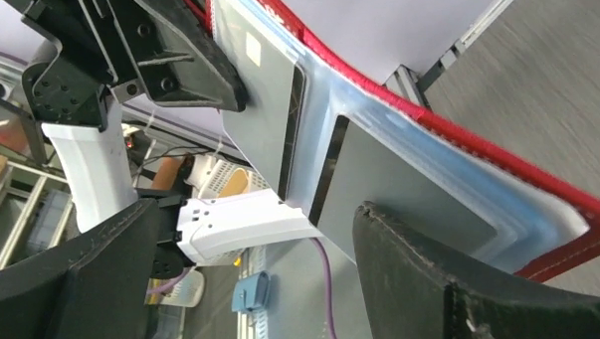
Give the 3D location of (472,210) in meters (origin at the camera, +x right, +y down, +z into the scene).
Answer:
(0.045, 0.011, 0.117)

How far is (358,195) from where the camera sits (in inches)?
5.93

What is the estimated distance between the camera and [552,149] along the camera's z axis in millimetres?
447

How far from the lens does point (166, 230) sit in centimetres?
49.5

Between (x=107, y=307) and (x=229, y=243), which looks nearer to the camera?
(x=107, y=307)

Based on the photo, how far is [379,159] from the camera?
13.4 cm

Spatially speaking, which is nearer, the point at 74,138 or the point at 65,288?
the point at 65,288

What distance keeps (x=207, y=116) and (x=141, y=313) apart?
0.66 metres

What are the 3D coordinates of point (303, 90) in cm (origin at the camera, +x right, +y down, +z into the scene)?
(0.1, -2.6, 14.4)

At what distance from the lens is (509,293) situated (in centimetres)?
7.2

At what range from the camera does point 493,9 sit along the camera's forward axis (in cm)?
61.8

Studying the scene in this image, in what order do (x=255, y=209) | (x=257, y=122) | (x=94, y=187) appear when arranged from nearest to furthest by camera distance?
(x=257, y=122) → (x=94, y=187) → (x=255, y=209)

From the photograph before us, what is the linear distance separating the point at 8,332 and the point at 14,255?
13.979 ft

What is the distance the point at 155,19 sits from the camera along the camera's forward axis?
0.20m

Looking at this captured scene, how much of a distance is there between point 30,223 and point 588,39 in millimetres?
4274

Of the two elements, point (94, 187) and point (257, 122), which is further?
point (94, 187)

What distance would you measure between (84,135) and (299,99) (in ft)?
0.91

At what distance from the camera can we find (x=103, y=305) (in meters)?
0.10

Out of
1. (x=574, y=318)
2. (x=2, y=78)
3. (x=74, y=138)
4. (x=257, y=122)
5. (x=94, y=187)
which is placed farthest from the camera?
(x=2, y=78)

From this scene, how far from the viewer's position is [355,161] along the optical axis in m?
0.14

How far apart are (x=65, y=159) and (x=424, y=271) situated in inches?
14.65

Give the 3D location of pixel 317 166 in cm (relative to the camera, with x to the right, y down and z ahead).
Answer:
(0.6, -0.1, 16.1)

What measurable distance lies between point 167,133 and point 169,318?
342.5 centimetres
